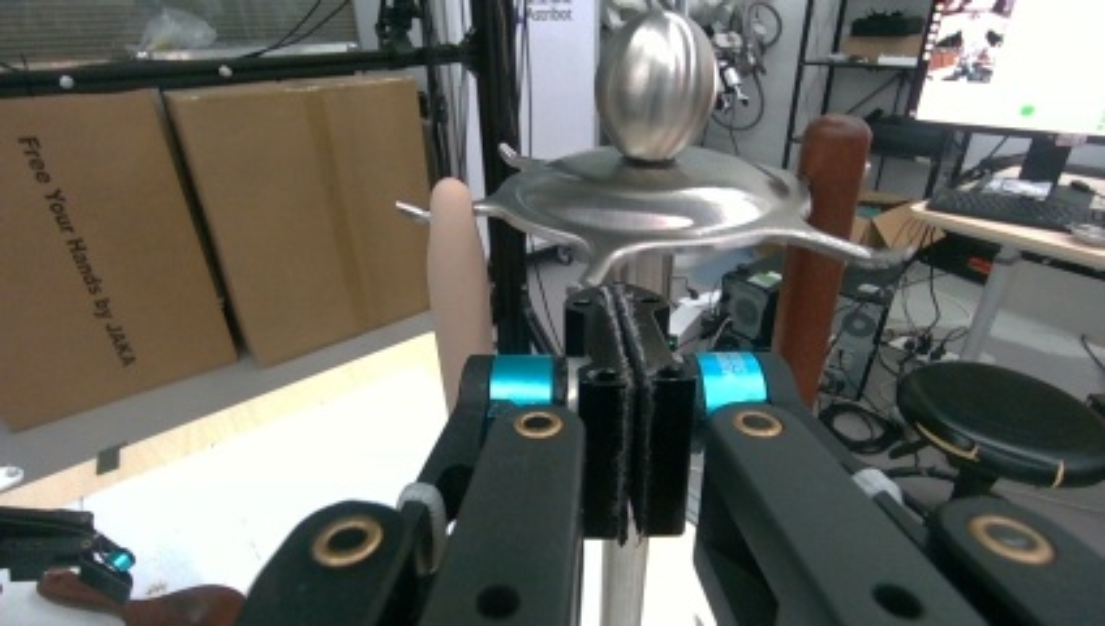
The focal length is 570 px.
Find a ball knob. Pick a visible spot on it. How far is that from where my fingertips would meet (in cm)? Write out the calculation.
Where the fingertips would meet: at (598, 344), depth ≈ 11.2 cm
Ball knob: at (658, 84), depth ≈ 14.0 cm
Forward = object depth - fingertip depth = 14.0 - 11.2 = 2.8 cm
Right of the fingertips ≈ 1.7 cm
Down from the fingertips ≈ -6.3 cm
Distance = sqrt(forward^2 + right^2 + down^2) = sqrt(2.8^2 + 1.7^2 + (-6.3)^2) = 7.1 cm
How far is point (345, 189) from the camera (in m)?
1.953
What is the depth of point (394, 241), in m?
2.142
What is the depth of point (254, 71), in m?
1.142
